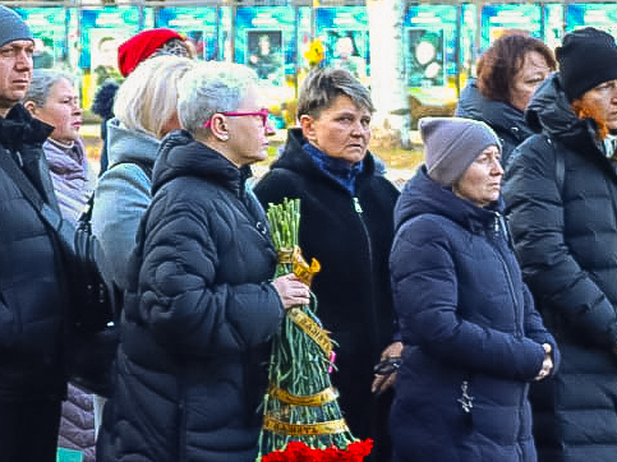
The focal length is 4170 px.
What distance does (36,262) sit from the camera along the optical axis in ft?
36.1

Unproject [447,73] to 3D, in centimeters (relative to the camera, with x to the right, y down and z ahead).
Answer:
(230, -261, 6898)

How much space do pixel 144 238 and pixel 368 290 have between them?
1826 mm

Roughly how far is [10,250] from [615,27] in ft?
185

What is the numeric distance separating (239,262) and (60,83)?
3.53 meters

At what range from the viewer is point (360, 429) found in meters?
12.4

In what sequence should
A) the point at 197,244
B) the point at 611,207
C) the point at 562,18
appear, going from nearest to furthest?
1. the point at 197,244
2. the point at 611,207
3. the point at 562,18

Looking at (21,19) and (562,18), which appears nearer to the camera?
(21,19)

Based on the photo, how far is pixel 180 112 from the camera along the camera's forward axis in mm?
11014

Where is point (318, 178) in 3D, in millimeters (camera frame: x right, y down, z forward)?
(31, -159, 12495)

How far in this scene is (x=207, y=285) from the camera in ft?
34.6

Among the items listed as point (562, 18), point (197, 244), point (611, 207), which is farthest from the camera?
point (562, 18)

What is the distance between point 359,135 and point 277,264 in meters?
1.41

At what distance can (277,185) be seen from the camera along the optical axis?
1245 centimetres

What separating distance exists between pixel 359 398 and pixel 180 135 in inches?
64.7

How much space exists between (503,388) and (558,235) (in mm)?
912

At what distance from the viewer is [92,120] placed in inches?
3081

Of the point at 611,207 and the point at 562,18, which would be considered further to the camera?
the point at 562,18

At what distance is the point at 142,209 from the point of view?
11.9m

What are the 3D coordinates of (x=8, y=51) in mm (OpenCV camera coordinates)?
(-804, -481, 11182)

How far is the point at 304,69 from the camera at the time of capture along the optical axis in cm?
6705

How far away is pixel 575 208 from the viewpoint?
12.6 metres

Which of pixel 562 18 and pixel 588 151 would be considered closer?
pixel 588 151
